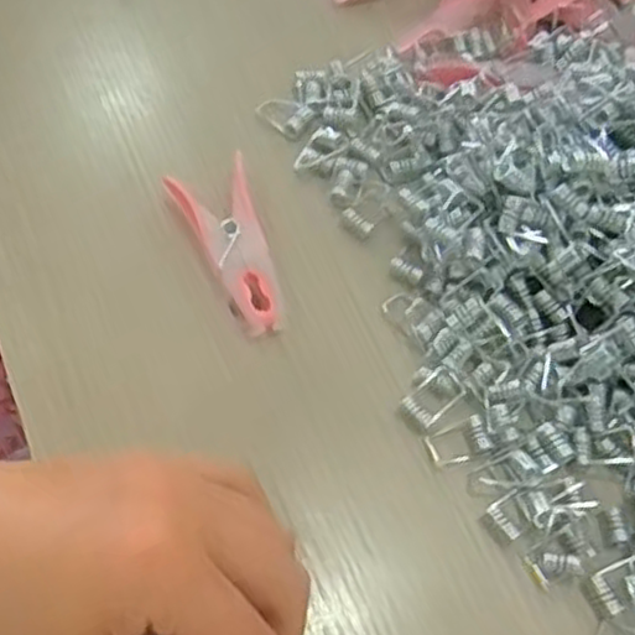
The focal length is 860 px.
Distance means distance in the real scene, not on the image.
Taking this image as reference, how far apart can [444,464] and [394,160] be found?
135mm

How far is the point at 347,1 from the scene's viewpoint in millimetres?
425

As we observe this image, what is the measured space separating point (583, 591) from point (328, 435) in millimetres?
102

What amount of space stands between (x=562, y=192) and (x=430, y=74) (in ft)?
0.315

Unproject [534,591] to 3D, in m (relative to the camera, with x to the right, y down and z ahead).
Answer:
(0.074, 0.095, 0.301)

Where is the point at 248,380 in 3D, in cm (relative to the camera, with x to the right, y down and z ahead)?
(-2.6, 2.4, 32.2)

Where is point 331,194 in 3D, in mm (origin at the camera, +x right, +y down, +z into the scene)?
(5, -50, 365)

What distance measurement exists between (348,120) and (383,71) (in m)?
0.030

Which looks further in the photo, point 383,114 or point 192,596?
point 383,114

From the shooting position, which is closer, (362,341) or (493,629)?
(493,629)

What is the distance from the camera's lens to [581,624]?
0.297m

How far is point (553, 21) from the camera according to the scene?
0.415 m

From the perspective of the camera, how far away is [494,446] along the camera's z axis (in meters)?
0.318

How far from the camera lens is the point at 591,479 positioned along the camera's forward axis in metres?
0.326

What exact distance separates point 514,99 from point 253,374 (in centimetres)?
16.3

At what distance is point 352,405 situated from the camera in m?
0.324

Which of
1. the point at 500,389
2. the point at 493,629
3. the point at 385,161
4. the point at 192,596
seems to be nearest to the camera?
the point at 192,596

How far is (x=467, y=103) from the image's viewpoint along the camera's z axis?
1.254 ft

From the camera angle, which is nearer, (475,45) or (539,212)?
(539,212)

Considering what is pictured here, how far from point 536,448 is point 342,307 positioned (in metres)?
0.089

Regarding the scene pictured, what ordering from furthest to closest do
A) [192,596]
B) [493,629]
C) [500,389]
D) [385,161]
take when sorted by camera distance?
[385,161] > [500,389] > [493,629] > [192,596]

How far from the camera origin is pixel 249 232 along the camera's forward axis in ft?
1.128

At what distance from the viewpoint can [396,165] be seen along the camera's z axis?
0.377 metres
